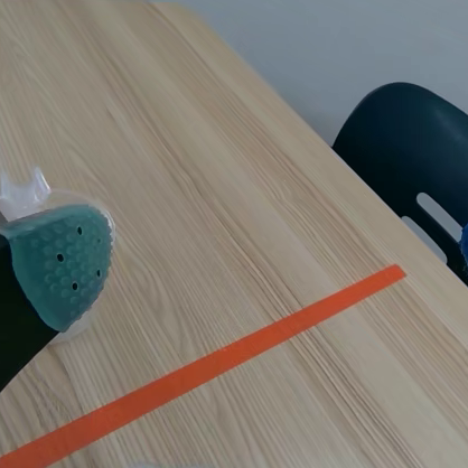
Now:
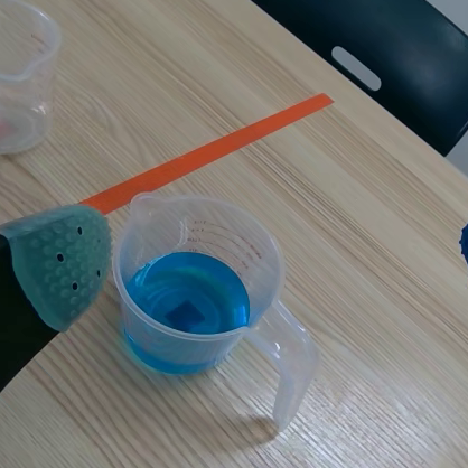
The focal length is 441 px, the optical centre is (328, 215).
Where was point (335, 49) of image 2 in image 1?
[420, 196]
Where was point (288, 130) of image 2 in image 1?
[348, 314]
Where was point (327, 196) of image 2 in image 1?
[380, 408]
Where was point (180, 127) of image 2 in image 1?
[231, 308]
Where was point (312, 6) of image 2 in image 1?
[400, 152]
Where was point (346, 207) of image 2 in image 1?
[401, 425]
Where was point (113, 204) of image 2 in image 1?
[138, 410]
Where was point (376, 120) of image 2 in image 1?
[453, 299]
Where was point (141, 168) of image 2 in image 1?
[178, 362]
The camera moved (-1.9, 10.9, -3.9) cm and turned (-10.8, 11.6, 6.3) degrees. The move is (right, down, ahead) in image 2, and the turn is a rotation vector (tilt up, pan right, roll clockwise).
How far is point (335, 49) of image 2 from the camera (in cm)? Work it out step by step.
In image 1: (420, 196)
Lens distortion: small
With the camera's turn undone = (420, 196) rotated by (10.8, -11.6, -6.3) degrees = (323, 107)
Shift in y = 107 - 49 = 58 px
Pixels from centre = 107 - 215 = -108 px
Depth = (focal length * move down - pixels from centre * move ahead) / shift = (441 * 10.9 - (-108) * (-3.9)) / 58 = (4806.9 - 421.2) / 58 = 4385.7 / 58 = 75.6 cm
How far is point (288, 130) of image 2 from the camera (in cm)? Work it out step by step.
In image 1: (348, 314)
Lens distortion: small
With the camera's turn undone = (348, 314) rotated by (10.8, -11.6, -6.3) degrees = (265, 232)
Shift in y = 232 - 130 = 102 px
Pixels from centre = 232 - 215 = 17 px
Depth = (focal length * move down - pixels from centre * move ahead) / shift = (441 * 10.9 - 17 * (-3.9)) / 102 = (4806.9 - (-66.3)) / 102 = 4873.2 / 102 = 47.8 cm
